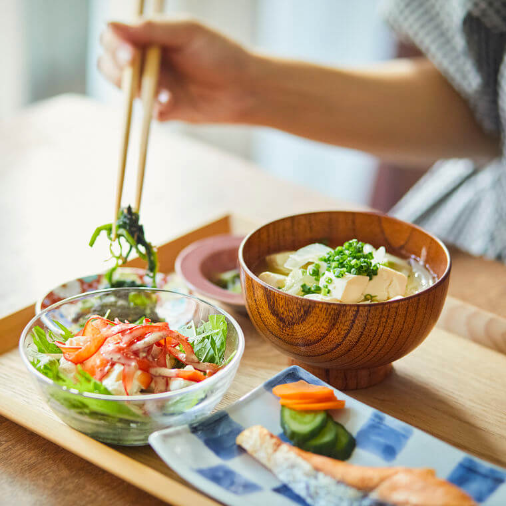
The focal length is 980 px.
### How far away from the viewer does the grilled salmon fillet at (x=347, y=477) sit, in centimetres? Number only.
48.9

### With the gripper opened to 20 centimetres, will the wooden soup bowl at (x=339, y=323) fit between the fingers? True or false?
true

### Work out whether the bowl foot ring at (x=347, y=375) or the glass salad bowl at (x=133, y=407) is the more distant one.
bowl foot ring

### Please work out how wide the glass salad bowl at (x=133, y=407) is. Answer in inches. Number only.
4.5

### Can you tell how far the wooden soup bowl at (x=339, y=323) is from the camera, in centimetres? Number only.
53.8

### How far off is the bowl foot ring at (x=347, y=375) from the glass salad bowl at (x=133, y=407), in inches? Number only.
5.7

